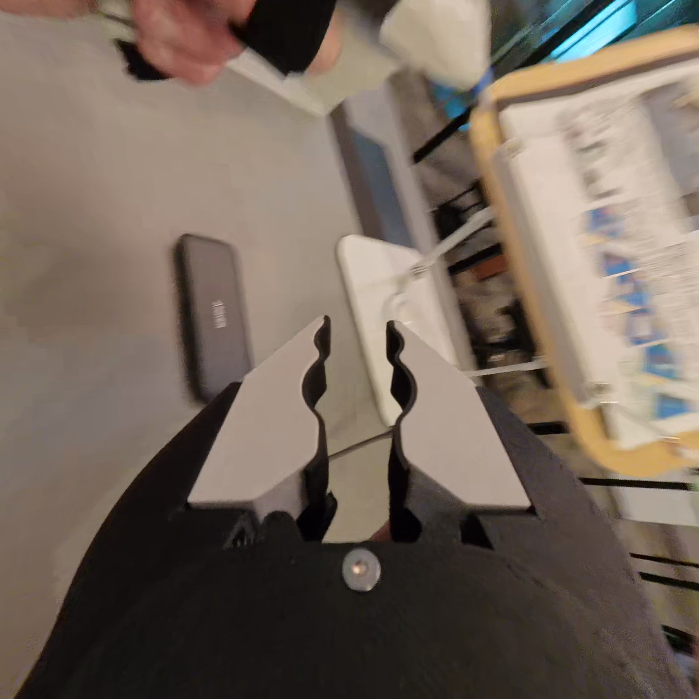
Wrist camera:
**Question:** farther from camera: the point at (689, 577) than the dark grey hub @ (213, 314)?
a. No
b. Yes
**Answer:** b

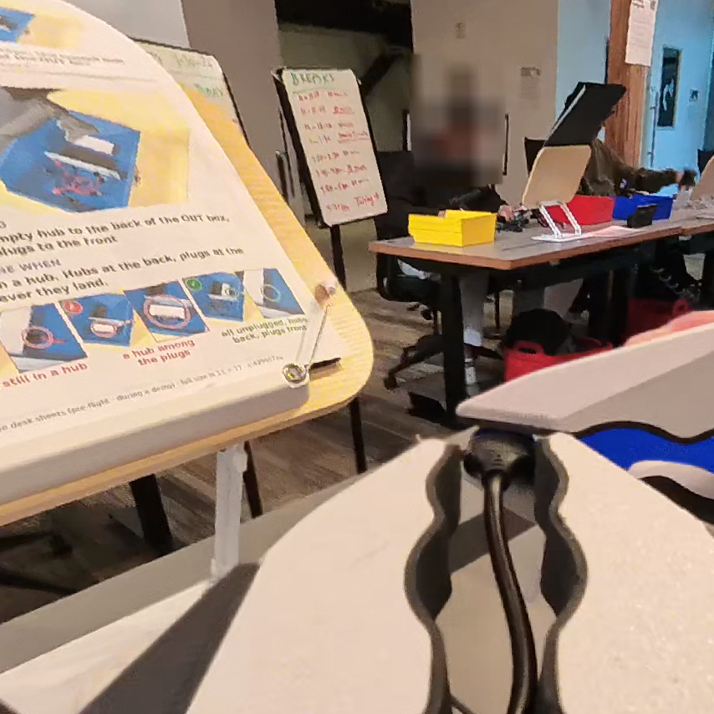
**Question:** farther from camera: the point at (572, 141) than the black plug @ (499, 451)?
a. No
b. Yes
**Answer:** b

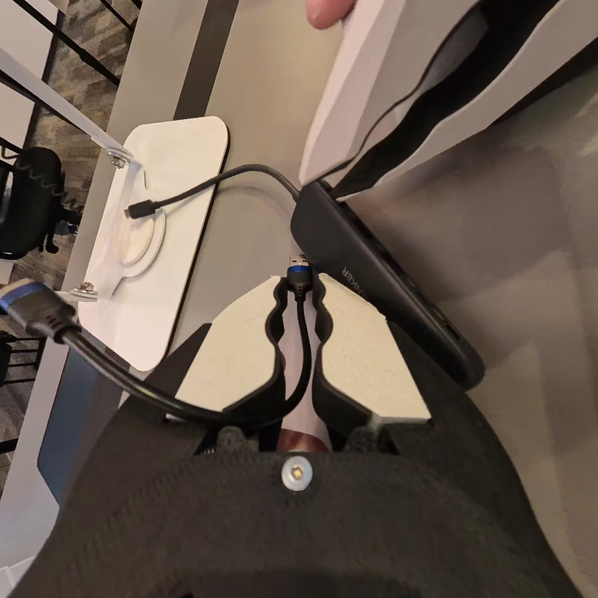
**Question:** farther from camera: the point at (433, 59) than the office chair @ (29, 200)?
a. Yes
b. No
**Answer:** b

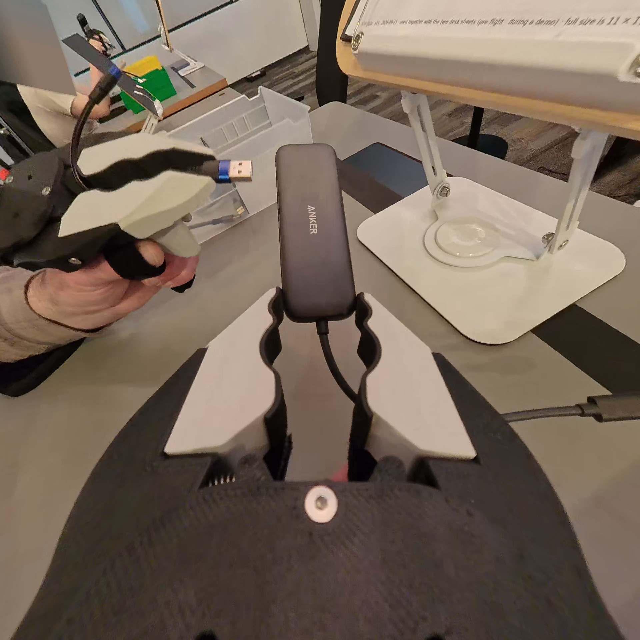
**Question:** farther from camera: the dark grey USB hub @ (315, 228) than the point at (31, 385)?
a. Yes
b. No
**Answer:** b

